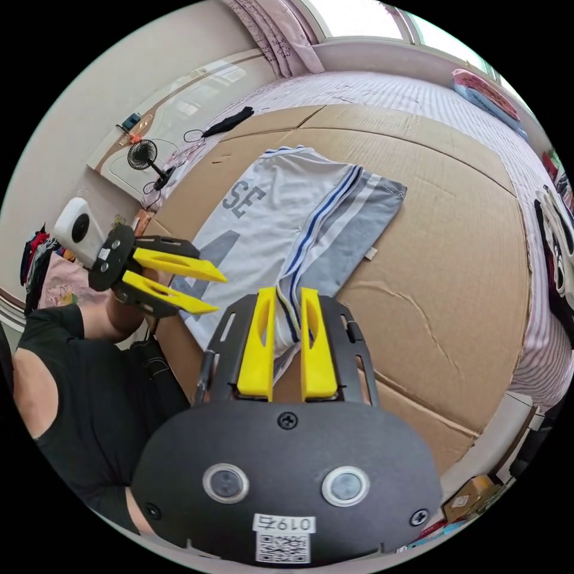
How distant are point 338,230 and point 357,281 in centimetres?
9.9

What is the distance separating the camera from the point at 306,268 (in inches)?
10.87

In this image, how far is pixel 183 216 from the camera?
1.825 feet

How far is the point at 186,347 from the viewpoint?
0.368 m

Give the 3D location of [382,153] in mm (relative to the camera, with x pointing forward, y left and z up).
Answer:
(312, -253, 363)

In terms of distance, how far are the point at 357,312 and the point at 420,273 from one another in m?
0.127

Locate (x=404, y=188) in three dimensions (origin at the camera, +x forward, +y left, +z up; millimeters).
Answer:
(243, -229, 201)

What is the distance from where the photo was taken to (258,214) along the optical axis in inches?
14.57

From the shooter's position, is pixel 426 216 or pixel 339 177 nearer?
pixel 426 216

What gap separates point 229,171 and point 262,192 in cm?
30.4

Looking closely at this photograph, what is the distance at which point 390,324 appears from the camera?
0.225 metres

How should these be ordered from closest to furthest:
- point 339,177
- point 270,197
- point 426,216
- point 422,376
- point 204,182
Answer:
point 422,376
point 426,216
point 339,177
point 270,197
point 204,182

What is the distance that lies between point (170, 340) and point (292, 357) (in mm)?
379

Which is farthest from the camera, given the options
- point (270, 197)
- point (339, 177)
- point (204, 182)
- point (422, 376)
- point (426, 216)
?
point (204, 182)

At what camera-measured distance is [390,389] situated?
19.8 centimetres

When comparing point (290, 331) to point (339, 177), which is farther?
point (339, 177)

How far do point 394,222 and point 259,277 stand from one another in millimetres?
280

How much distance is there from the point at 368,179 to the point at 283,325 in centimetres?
34.0

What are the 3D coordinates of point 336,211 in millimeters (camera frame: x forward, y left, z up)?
(294, -96, 153)

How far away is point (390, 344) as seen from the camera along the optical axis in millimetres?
217

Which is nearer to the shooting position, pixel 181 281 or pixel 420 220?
pixel 420 220

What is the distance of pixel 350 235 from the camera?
0.273 m

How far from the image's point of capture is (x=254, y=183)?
40.6 cm
